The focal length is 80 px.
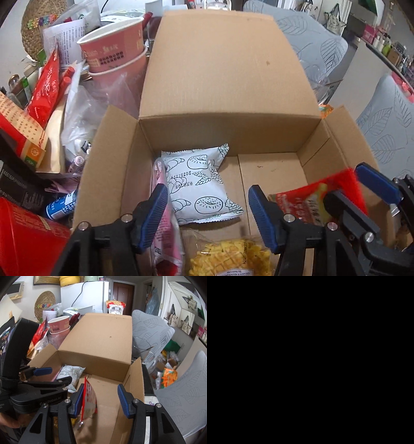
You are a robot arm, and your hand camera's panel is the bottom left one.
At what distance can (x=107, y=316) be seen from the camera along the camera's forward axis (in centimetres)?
30.7

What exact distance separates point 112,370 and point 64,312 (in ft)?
1.44

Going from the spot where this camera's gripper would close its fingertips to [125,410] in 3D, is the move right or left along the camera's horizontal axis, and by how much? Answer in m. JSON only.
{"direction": "right", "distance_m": 0.024}

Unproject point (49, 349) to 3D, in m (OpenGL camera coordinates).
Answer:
(-0.164, 0.048, -0.205)

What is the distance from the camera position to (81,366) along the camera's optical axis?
25.0 cm

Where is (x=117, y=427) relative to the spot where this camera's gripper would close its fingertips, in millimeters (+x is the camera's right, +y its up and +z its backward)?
(34, -101, -2)

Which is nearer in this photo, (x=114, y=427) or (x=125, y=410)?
(x=125, y=410)

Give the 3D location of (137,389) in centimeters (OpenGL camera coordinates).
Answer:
(6.1, -4.3, -12.3)

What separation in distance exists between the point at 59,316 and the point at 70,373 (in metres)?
0.35

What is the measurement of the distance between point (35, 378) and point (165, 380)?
1.35 metres

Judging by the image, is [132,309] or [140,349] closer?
[140,349]

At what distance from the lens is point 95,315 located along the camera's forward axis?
31.6 centimetres

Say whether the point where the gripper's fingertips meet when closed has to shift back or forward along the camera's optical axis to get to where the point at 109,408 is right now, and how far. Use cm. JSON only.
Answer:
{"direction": "forward", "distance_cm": 6.3}

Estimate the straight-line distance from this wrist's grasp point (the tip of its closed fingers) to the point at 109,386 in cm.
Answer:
11.8

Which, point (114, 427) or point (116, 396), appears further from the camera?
point (116, 396)

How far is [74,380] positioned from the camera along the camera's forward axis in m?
0.21

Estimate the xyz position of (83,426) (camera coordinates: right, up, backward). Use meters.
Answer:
(-0.048, -0.158, -0.151)

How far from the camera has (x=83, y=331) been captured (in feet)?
0.86

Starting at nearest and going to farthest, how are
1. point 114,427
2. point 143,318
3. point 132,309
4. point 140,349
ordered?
point 114,427 → point 140,349 → point 143,318 → point 132,309

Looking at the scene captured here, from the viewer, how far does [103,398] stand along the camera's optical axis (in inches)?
8.39

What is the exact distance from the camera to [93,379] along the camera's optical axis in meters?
0.26

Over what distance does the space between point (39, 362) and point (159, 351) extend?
490mm

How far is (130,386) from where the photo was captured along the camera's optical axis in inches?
5.98

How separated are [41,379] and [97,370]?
17.6 cm

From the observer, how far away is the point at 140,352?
22.7 centimetres

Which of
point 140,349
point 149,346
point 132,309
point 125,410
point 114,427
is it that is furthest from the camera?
point 132,309

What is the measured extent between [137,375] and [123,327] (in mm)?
196
